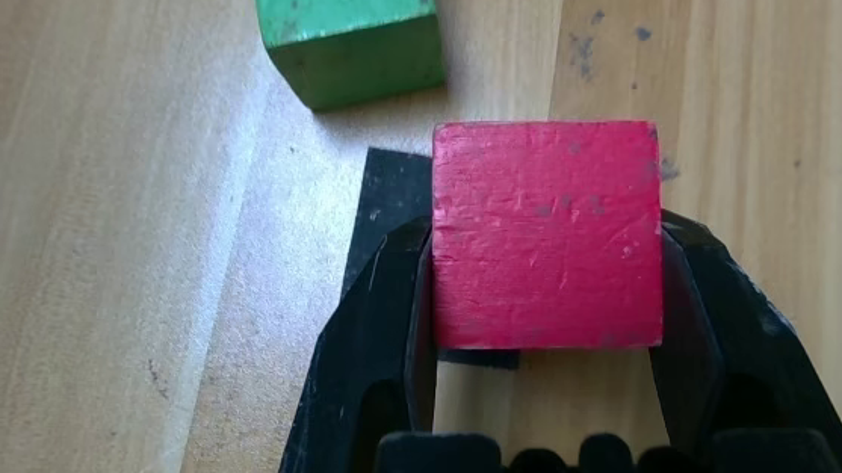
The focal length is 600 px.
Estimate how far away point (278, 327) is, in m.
0.153
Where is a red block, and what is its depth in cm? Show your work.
Position in the image: (546, 206)
Opposite edges: (432, 236), (659, 234)
Size in the image = √((659 − 432)² + (236 − 234)²) = 227 px
Actual size ≈ 4.0 cm
Distance = focal length × actual size / size in the image = 600 × 4.0 / 227 = 10.6 cm
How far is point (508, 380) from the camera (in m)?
0.152
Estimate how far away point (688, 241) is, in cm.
10.3
